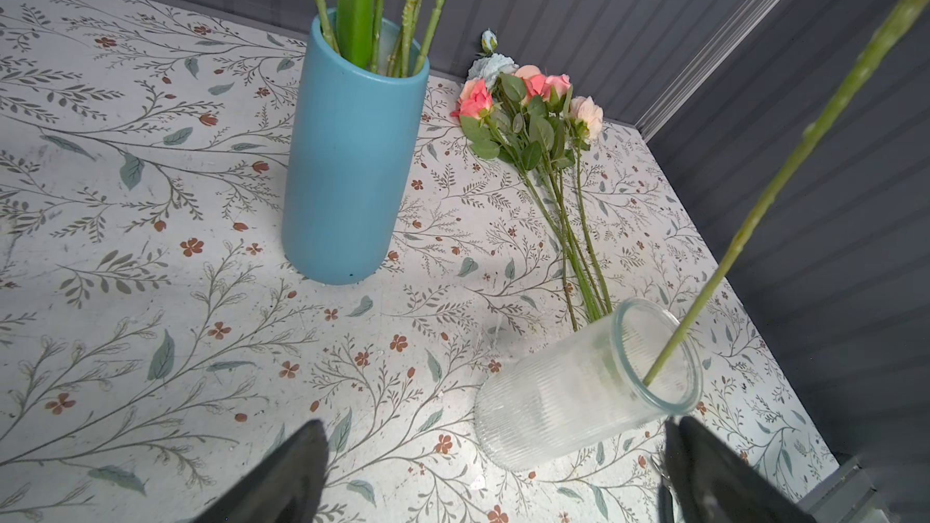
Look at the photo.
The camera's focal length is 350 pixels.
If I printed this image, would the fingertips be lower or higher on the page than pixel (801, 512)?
higher
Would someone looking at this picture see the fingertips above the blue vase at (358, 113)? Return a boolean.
false
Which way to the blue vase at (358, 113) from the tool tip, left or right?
left
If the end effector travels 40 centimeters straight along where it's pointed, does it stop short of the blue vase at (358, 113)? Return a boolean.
false
